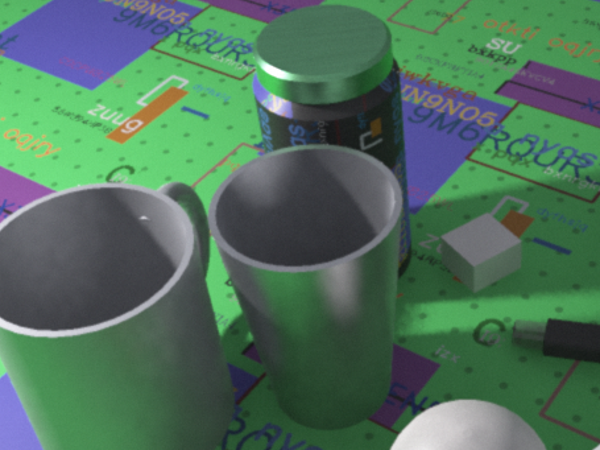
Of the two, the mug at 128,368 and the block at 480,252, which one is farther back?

The block

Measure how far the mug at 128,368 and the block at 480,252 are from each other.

Roughly 19.4 centimetres

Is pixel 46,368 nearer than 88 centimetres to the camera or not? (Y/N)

Y

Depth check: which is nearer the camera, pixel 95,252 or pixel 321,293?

Pixel 321,293

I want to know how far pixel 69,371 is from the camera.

Roughly 42.0 centimetres

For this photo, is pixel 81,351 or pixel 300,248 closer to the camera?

Pixel 81,351

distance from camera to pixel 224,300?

Roughly 55.5 centimetres

